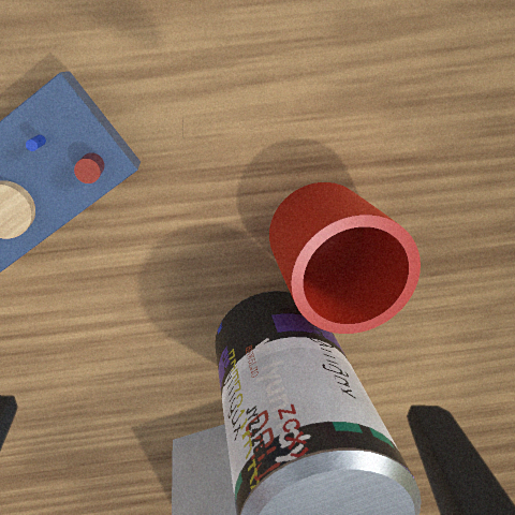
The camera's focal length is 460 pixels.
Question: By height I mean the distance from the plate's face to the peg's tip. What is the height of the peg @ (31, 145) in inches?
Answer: roughly 0.5 inches

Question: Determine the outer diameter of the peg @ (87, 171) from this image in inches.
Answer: roughly 0.4 inches

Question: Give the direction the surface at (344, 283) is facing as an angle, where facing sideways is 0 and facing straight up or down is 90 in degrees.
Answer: roughly 1 deg

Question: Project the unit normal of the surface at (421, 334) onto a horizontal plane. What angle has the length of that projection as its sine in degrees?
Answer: roughly 0 deg

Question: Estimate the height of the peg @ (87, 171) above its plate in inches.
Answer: roughly 0.5 inches

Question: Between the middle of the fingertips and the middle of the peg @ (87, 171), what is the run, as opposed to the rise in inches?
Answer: roughly 1.9 inches

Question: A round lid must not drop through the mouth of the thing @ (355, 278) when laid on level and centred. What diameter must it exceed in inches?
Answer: roughly 1.8 inches

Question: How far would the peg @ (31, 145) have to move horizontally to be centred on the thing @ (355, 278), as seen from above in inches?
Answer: roughly 5.6 inches

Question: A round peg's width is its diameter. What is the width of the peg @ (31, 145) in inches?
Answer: roughly 0.2 inches

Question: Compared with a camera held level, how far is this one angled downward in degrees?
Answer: roughly 65 deg

